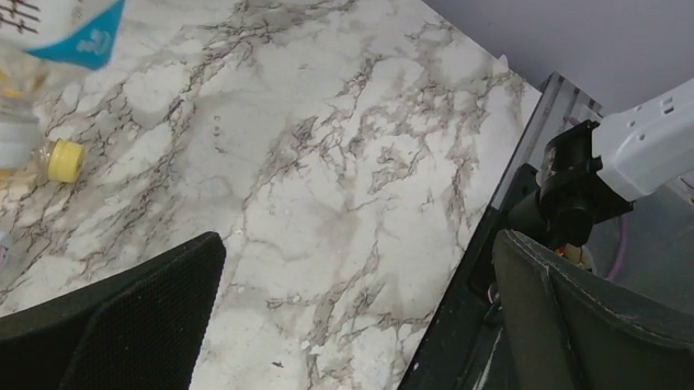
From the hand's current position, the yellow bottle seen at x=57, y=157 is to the left.
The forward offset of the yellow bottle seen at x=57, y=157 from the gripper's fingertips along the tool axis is 152 millimetres.
